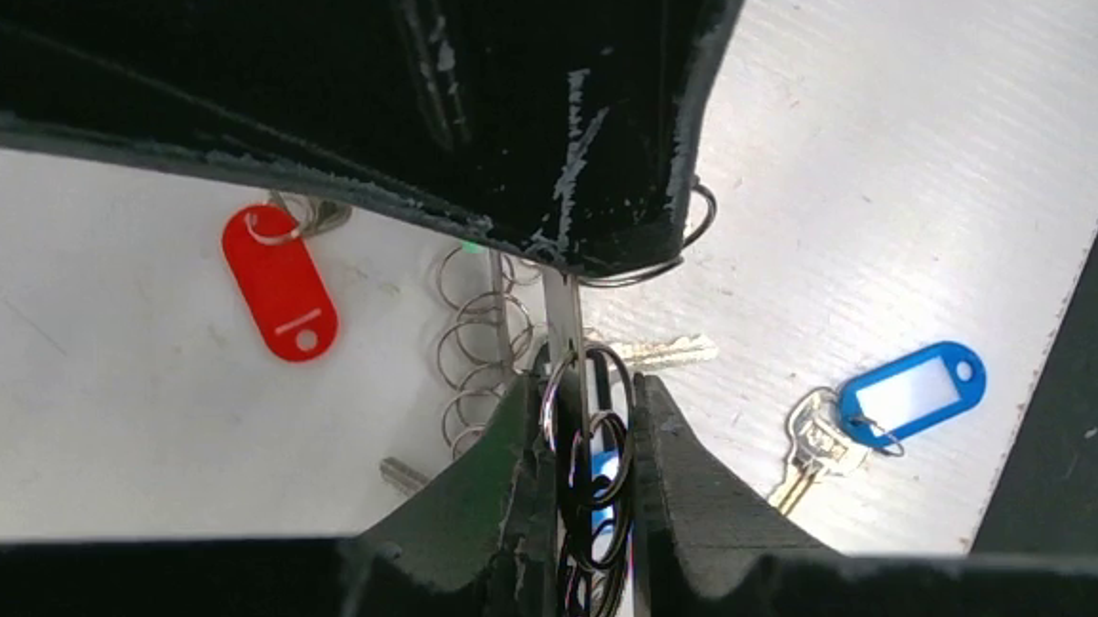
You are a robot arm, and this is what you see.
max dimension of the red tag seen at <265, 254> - 0.05 m
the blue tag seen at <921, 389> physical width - 0.02 m
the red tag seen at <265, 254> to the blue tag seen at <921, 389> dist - 0.21 m
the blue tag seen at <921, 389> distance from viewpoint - 0.26 m
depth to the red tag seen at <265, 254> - 0.25 m
